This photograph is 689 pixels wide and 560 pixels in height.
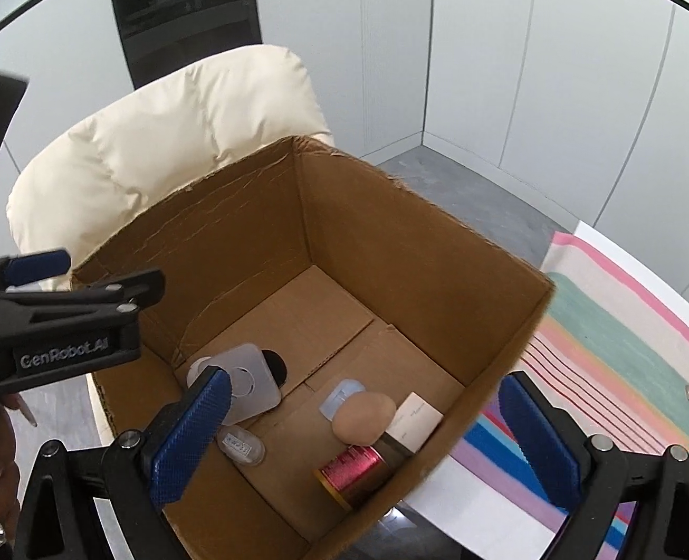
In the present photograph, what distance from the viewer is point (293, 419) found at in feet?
1.157

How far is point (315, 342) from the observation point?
1.363 feet

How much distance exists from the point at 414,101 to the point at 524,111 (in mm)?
504

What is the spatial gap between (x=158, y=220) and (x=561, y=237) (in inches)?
22.89

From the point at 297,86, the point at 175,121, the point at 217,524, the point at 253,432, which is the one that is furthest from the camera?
the point at 297,86

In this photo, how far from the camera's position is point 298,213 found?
411 mm

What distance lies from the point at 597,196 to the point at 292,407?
1201mm

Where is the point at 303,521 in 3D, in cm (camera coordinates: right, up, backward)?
(-4.8, -26.0, -28.0)

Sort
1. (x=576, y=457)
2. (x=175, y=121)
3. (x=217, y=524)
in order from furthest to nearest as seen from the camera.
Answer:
(x=175, y=121) > (x=217, y=524) > (x=576, y=457)

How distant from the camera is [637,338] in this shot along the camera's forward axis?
328 millimetres

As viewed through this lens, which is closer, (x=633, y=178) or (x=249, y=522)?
(x=249, y=522)

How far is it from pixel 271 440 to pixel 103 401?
0.727 ft

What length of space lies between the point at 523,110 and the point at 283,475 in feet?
4.247

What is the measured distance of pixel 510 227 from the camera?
1106 millimetres

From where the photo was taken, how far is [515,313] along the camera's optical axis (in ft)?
0.780

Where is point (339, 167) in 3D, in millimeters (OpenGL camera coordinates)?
(-6, 109, -304)

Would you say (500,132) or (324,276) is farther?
(500,132)

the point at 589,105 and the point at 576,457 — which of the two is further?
the point at 589,105

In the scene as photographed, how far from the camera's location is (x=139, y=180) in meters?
0.383

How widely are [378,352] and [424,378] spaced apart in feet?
0.219

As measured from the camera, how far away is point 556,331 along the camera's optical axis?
354 millimetres

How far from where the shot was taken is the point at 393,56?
3.401 ft

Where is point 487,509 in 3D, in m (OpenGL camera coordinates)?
(0.138, -0.230, -0.243)
